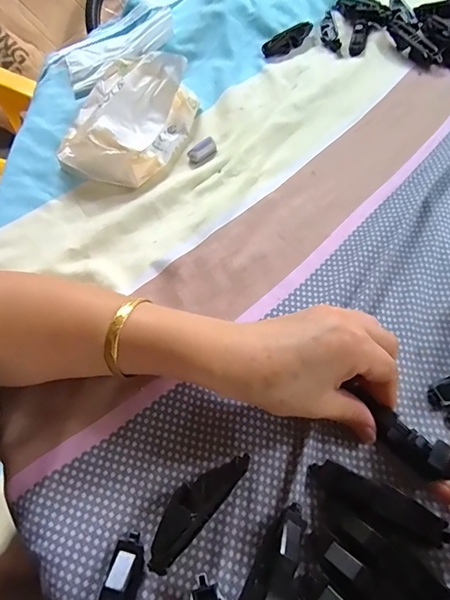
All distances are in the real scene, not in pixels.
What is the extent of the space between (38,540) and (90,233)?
23.7cm

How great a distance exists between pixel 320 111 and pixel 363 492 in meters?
0.380

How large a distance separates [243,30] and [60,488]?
54.3cm

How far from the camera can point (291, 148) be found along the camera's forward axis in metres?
0.430

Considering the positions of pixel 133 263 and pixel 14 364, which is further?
pixel 133 263

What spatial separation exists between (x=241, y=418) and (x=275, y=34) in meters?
0.469

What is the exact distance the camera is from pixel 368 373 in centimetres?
25.0

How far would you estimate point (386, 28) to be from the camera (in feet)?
1.727

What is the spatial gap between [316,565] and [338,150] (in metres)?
0.362

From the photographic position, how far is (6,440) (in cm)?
28.8

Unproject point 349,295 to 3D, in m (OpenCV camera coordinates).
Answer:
(0.098, -0.003, 0.336)

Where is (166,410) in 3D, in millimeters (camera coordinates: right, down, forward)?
(-40, 76, 292)

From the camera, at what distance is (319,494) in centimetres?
26.5

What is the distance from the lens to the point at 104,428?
285mm

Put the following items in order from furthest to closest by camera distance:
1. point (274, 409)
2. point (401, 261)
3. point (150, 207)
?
point (150, 207) → point (401, 261) → point (274, 409)

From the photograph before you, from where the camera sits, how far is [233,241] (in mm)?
363

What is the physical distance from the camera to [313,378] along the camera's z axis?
24.2 centimetres

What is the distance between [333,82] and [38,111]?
1.114 ft

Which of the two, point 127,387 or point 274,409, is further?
point 127,387

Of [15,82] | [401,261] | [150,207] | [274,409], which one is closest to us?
[274,409]

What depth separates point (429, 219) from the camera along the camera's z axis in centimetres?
37.4

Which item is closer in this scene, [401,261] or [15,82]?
[401,261]

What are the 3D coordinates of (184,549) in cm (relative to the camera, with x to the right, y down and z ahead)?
(-2.4, 14.8, 25.2)
